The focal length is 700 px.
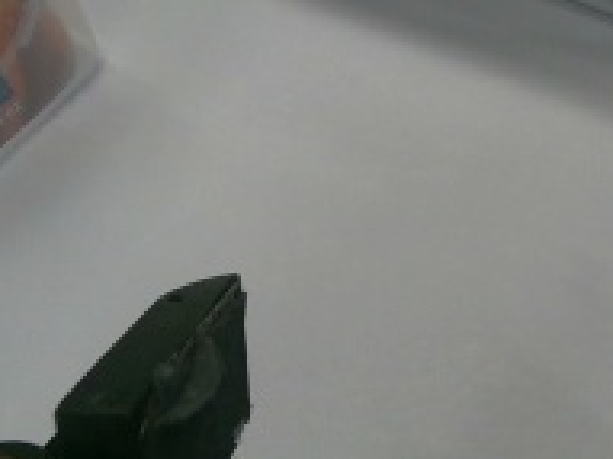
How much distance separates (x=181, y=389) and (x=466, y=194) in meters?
0.131

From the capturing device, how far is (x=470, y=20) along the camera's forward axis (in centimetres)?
23.0

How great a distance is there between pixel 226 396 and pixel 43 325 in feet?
0.376

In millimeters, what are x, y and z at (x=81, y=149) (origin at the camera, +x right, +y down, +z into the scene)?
(-65, -23, 222)

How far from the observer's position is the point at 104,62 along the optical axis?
0.243 meters

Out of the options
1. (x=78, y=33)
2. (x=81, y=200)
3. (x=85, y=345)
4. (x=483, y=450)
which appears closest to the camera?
(x=483, y=450)

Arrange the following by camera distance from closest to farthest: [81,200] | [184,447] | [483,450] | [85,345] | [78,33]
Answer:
1. [184,447]
2. [483,450]
3. [85,345]
4. [81,200]
5. [78,33]

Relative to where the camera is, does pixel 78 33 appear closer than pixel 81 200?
No

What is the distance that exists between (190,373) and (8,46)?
0.510ft

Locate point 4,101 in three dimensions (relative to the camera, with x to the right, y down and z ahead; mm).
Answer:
(-82, -35, 211)

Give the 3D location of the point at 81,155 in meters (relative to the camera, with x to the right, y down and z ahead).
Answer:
(-0.065, -0.021, 0.221)

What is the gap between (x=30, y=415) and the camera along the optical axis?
0.575 ft

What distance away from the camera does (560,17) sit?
22.5 cm

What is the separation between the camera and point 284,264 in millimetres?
188

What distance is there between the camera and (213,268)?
0.192 metres

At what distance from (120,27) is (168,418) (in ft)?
0.666

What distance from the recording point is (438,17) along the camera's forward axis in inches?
9.18

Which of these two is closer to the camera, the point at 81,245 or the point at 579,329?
the point at 579,329

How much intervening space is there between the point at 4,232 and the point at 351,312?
10.1 centimetres

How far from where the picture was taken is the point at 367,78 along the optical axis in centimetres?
22.2

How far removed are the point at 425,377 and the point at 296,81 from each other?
106 mm

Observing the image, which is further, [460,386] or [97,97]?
[97,97]

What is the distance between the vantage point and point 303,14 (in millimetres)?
243
